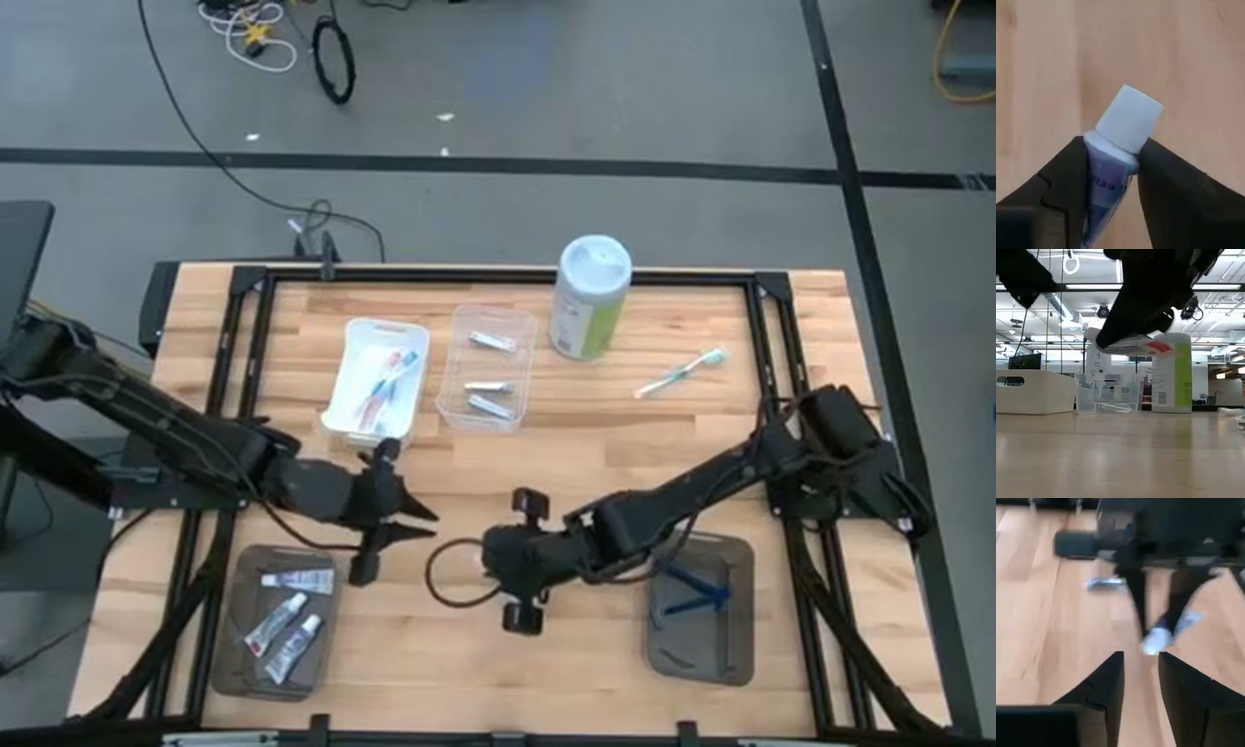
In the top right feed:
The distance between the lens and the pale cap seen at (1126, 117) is 0.10 meters.
